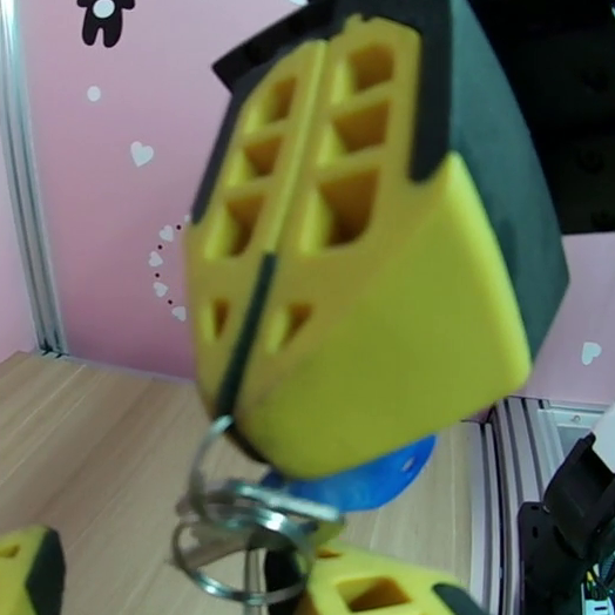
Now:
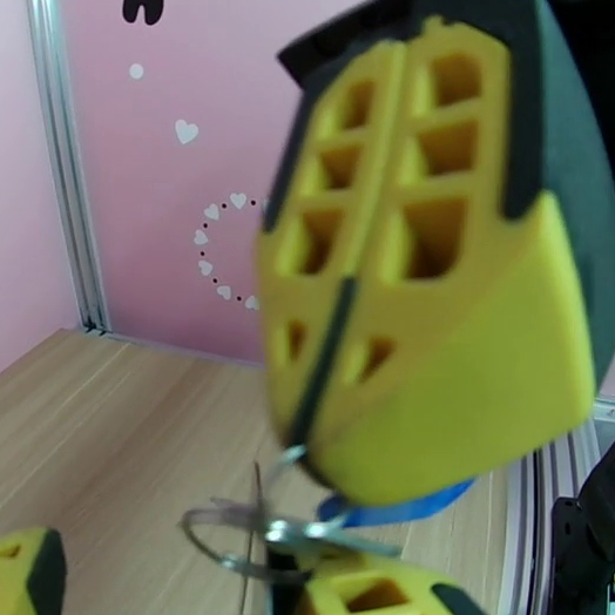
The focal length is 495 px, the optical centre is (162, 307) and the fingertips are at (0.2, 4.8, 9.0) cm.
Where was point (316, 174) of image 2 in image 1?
[241, 166]
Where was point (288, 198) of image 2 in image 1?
[215, 191]
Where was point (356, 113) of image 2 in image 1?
[279, 107]
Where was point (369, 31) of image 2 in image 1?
[297, 36]
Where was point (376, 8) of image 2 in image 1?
[303, 14]
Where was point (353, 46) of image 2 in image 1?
[281, 50]
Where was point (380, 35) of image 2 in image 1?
[306, 38]
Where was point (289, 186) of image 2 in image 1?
[216, 180]
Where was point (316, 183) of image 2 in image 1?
[241, 174]
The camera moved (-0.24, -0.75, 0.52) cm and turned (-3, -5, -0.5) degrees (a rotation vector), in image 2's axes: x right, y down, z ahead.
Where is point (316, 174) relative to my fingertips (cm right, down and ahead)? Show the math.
In image 1: (241, 166)
Lens distortion: small
Corrected for the turn = (241, 166) rotated by (3, 5, 0.5) degrees = (289, 136)
Disparity in y = 136 - 174 = -38 px
Pixels from centre = 136 - 307 = -171 px
Depth = (focal length * move down - pixels from centre * move ahead) / disparity = (495 * (-0.75) - (-171) * 0.52) / (-38) = (-371.25 - (-88.92)) / (-38) = -282.33 / (-38) = 7.4 cm
Right of the camera ~ 2.5 cm
Down from the camera ~ -2.1 cm
From the fingertips = (right, down, depth) - fingertips = (2.5, -2.1, 7.4) - (0.2, 4.8, 9.0) = (2.3, -6.9, -1.6) cm
Between the fingers? no
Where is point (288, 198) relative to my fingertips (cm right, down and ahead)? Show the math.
In image 1: (215, 191)
Lens distortion: small
Corrected for the turn = (215, 191) rotated by (3, 5, 0.5) degrees = (261, 162)
Disparity in y = 162 - 198 = -36 px
Pixels from centre = 162 - 307 = -145 px
Depth = (focal length * move down - pixels from centre * move ahead) / disparity = (495 * (-0.75) - (-145) * 0.52) / (-36) = (-371.25 - (-75.4)) / (-36) = -295.85 / (-36) = 8.2 cm
Right of the camera = (x - centre x) * depth / focal length = (288 - 162) * 8.2 / 495 = 2.1 cm
Down from the camera = (y - centre y) * depth / focal length = (198 - 307) * 8.2 / 495 = -1.8 cm
From the fingertips = (right, down, depth) - fingertips = (2.1, -1.8, 8.2) - (0.2, 4.8, 9.0) = (1.9, -6.6, -0.8) cm
Between the fingers? no
